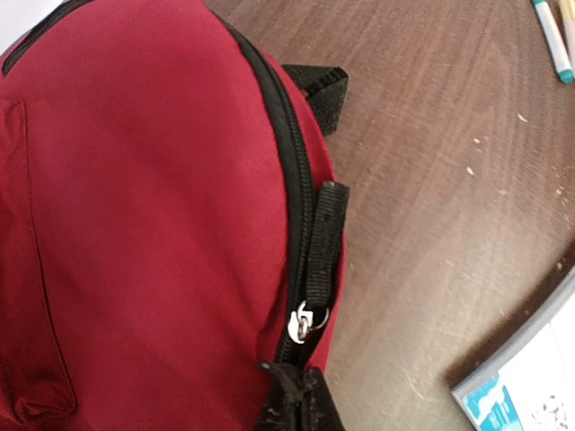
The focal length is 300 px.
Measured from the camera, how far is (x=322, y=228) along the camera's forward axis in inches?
3.93

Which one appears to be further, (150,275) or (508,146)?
(508,146)

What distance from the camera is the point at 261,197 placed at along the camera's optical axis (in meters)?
0.102

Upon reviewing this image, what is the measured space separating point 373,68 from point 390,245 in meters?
0.109

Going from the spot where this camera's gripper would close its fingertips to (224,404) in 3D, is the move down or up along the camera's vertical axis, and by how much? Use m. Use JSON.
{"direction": "down", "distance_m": 0.026}

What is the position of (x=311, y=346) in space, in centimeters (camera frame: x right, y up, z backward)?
(0.5, -4.1, -9.5)

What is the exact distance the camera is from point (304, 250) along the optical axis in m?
0.099

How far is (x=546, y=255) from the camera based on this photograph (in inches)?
5.70

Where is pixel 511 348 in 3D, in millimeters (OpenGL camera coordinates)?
(119, -69, -128)

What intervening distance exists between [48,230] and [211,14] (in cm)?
15.0

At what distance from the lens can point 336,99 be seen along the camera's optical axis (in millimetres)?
159

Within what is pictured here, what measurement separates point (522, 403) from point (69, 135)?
29.7cm

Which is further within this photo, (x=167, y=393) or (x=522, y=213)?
(x=522, y=213)

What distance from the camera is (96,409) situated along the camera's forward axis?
0.118 m

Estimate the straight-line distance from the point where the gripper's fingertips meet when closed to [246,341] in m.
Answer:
0.025

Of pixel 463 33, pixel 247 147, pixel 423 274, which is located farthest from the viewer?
pixel 463 33

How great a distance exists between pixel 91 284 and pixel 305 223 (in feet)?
0.380

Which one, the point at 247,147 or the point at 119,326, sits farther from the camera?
the point at 119,326

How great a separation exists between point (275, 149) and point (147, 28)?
0.102 m

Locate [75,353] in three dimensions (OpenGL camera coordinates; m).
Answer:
(-0.122, -0.072, -0.127)

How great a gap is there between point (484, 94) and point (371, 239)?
128 millimetres

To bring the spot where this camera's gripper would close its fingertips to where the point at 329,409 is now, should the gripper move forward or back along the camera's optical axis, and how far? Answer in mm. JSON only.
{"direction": "back", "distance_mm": 26}

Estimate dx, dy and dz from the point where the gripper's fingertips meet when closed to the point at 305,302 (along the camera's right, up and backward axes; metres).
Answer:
(0.002, 0.028, -0.003)

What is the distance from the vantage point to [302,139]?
105mm

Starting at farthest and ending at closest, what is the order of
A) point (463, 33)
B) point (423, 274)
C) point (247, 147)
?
point (463, 33)
point (423, 274)
point (247, 147)

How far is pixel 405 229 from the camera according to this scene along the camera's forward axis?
153 millimetres

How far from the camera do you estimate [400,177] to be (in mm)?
157
